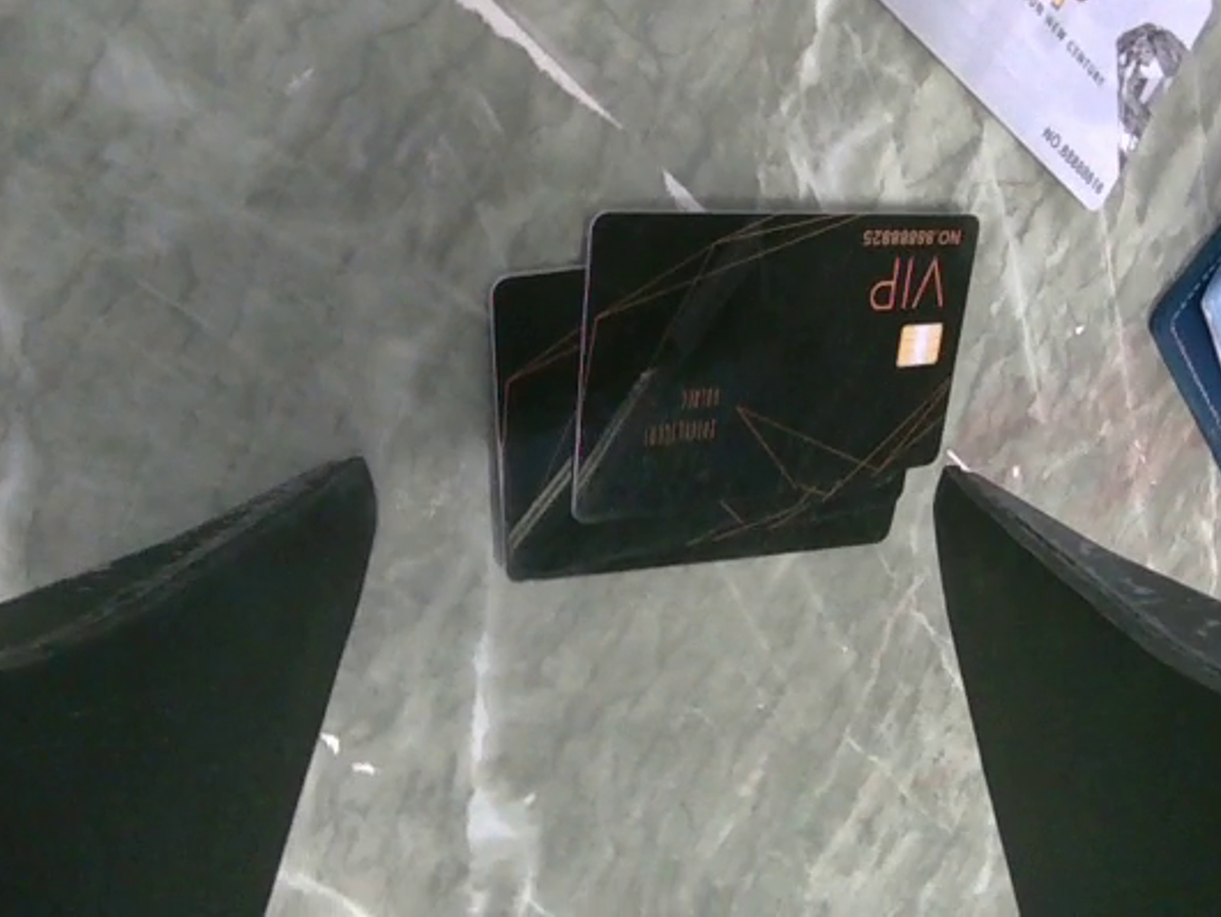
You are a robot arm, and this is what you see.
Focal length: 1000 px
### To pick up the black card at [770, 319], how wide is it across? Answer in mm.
Approx. 57 mm

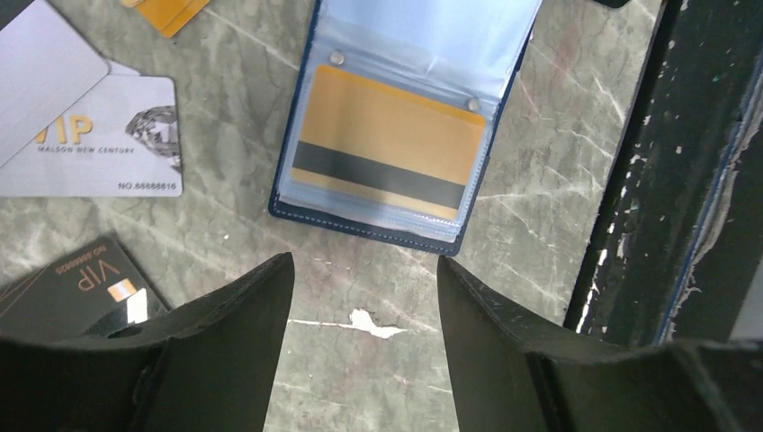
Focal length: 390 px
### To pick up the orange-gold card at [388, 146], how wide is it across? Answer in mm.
Approx. 54 mm

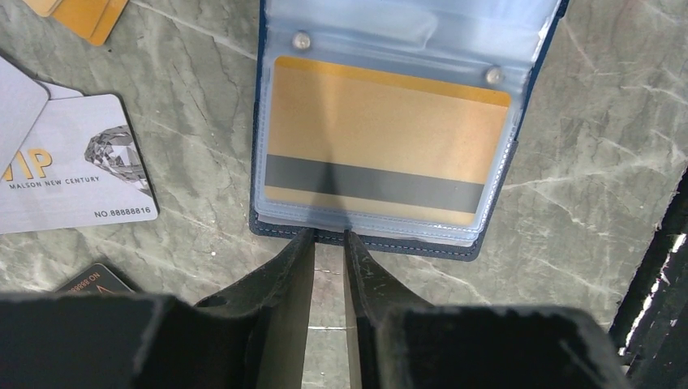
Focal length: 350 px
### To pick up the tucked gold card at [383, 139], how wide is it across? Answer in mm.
Approx. 53 mm

